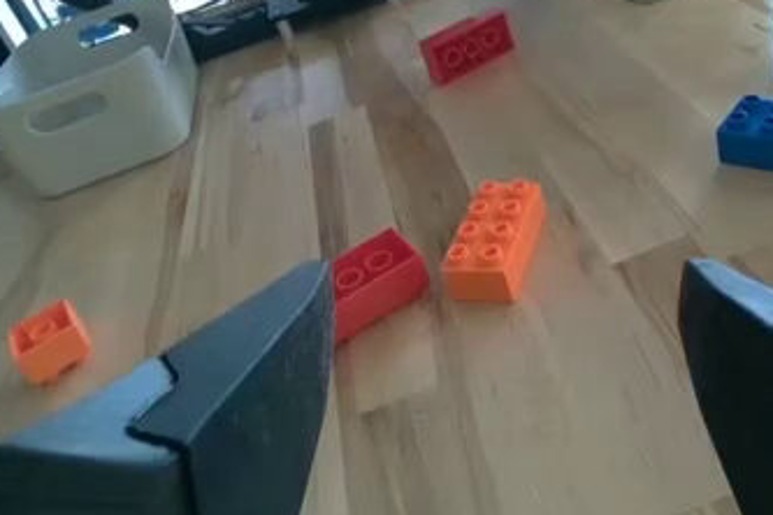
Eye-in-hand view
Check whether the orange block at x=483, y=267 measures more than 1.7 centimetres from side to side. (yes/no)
Yes
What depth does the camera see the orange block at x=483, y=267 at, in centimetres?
The depth is 33.3 centimetres.
